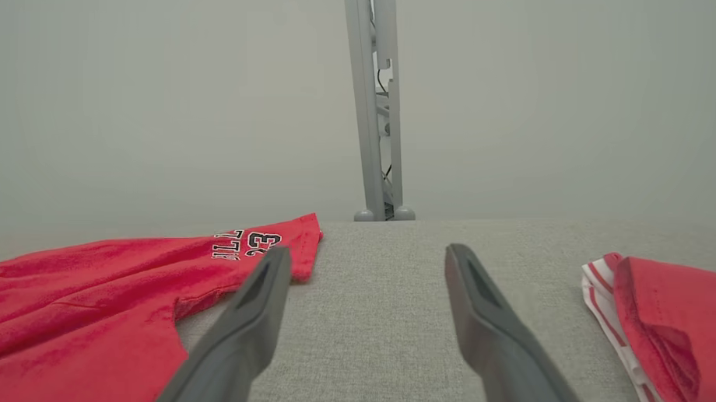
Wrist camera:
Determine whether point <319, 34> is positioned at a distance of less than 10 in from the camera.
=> No
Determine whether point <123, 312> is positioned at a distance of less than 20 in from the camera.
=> Yes
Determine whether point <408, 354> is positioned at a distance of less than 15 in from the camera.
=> Yes
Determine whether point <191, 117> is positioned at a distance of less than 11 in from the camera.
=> No
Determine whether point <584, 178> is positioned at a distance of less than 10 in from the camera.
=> No
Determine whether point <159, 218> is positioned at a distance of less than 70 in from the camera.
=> Yes
